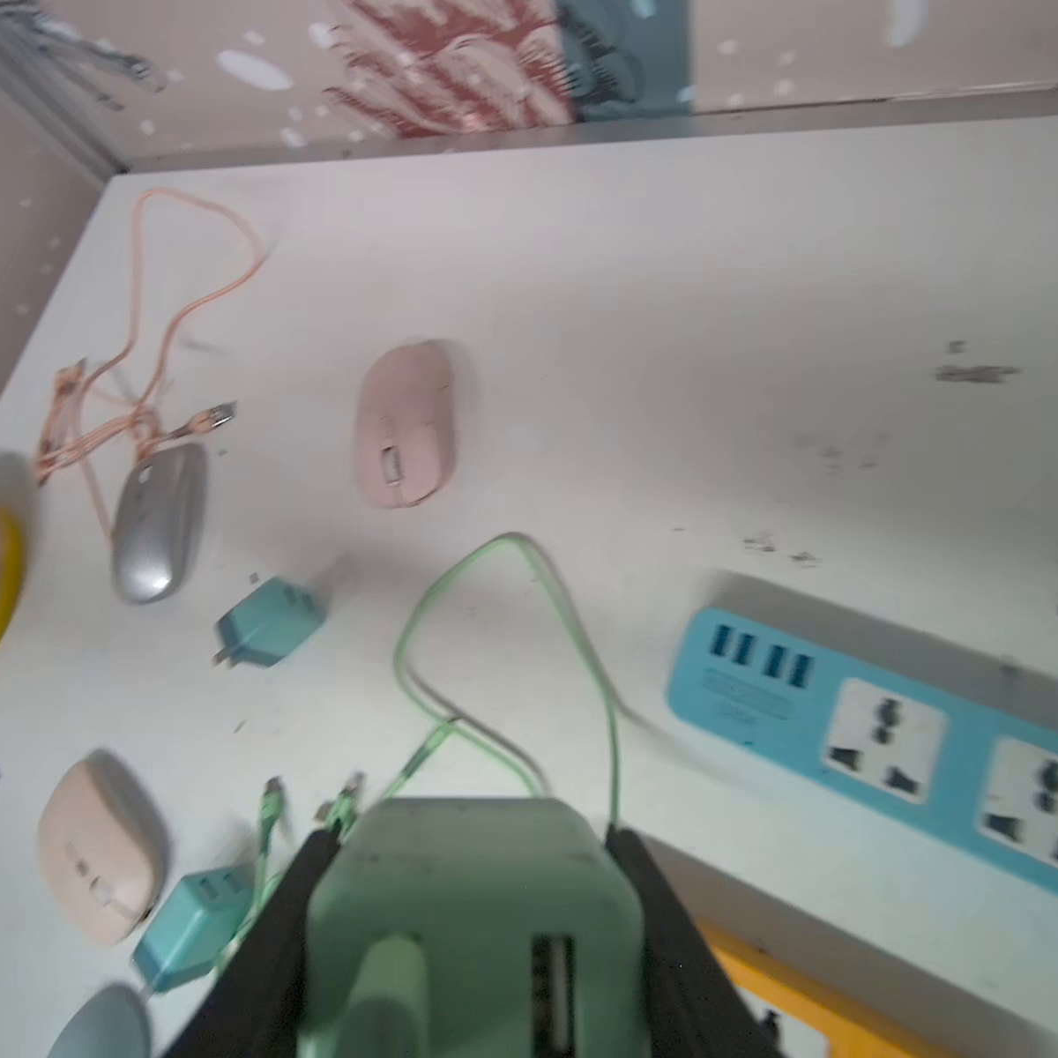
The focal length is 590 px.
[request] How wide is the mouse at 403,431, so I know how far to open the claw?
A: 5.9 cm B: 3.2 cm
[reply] A
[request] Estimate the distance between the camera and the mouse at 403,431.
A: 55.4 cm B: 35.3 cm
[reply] B
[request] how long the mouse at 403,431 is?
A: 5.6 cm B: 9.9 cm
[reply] B
